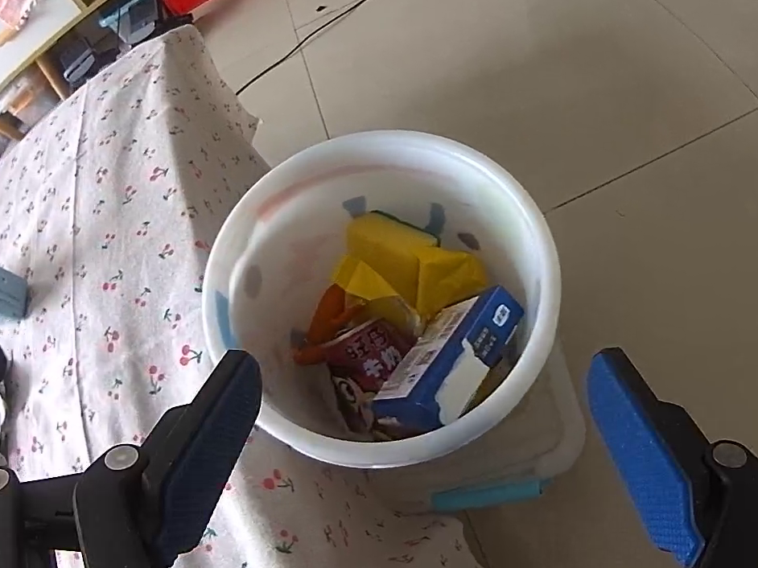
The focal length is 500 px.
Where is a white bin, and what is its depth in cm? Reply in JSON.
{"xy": [282, 241], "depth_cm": 30.4}
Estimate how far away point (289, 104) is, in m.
0.786
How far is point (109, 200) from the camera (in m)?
0.318
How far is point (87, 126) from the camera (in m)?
0.373
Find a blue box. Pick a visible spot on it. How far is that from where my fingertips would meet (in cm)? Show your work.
Where the fingertips would meet: at (429, 361), depth ≈ 12.9 cm
Blue box: at (429, 390), depth ≈ 24.2 cm
Ahead = object depth - fingertip depth = 24.2 - 12.9 = 11.3 cm
Right of the fingertips ≈ 0.1 cm
Down from the fingertips ≈ 4.8 cm
Straight-line distance = √(ahead² + right² + down²) = √(11.3² + 0.1² + 4.8²) = 12.3 cm
